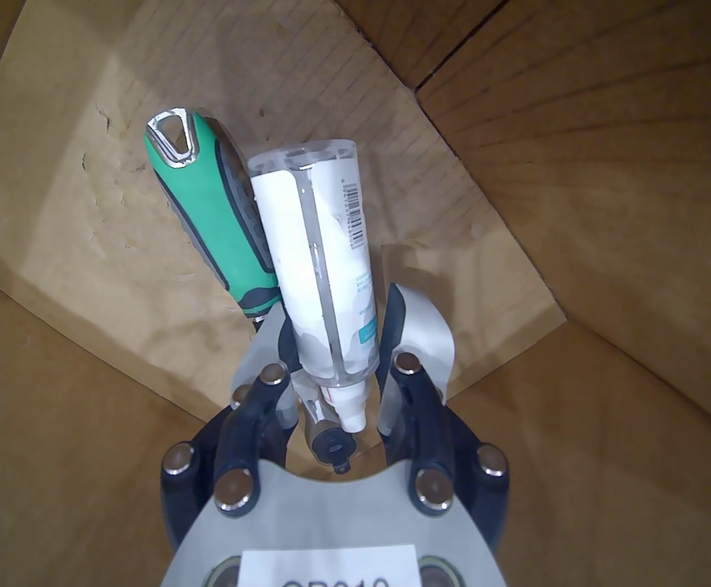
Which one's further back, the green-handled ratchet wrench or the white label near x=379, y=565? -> The green-handled ratchet wrench.
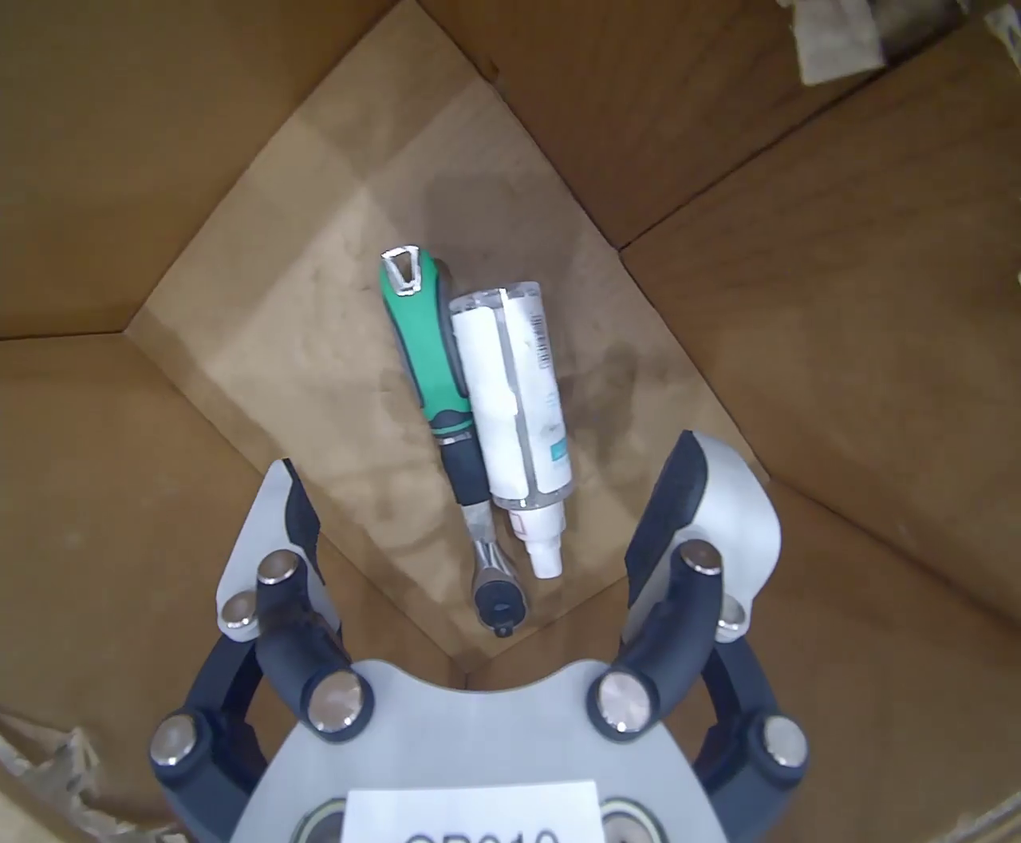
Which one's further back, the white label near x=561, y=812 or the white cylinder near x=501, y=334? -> The white cylinder.
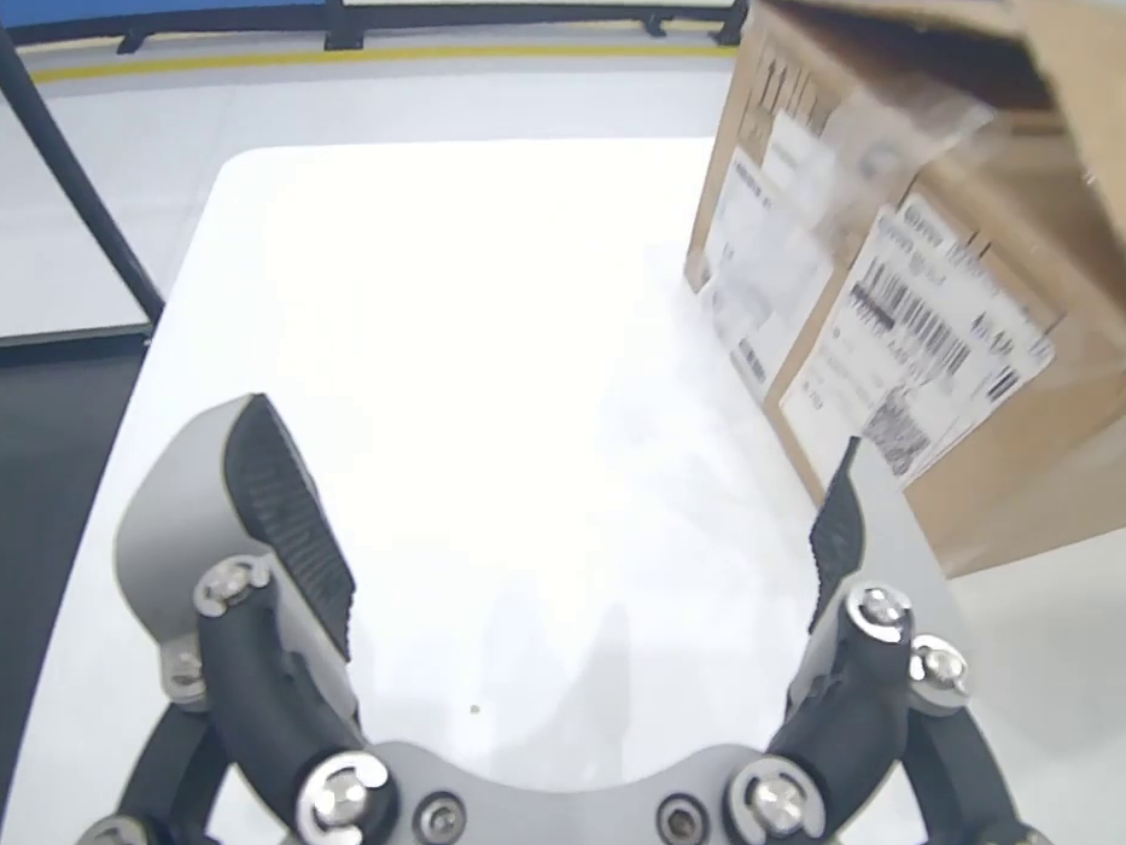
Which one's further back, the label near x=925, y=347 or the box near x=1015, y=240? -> The label.
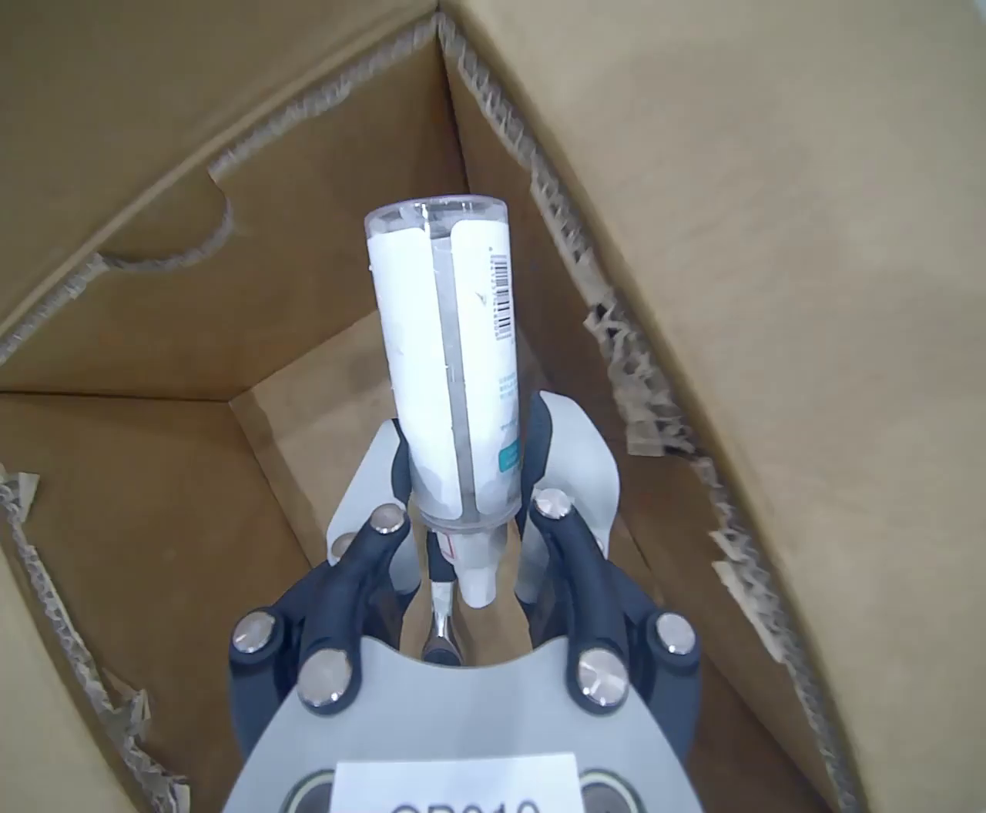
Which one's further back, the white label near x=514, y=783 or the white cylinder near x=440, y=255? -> The white cylinder.
